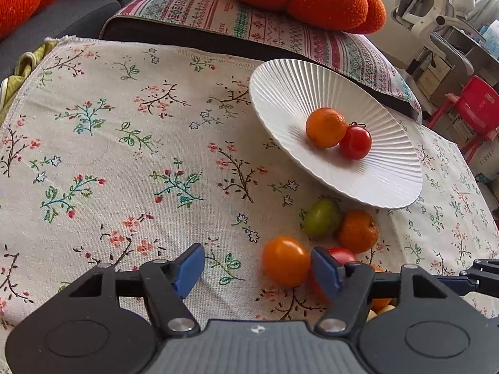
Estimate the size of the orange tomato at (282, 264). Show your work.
Actual size ≈ 3.0 cm
Opposite edges: (272, 279), (299, 242)
Size in the image = √((299 - 272)² + (279 - 242)²) = 46 px
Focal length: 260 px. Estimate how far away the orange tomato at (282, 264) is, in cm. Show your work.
Depth = focal length × actual size / size in the image = 260 × 3.0 / 46 = 17.0 cm
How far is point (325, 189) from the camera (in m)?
0.235
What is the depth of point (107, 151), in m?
0.181
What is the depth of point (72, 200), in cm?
15.0
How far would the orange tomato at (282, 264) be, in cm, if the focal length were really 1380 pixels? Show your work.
Depth = focal length × actual size / size in the image = 1380 × 3.0 / 46 = 90.0 cm
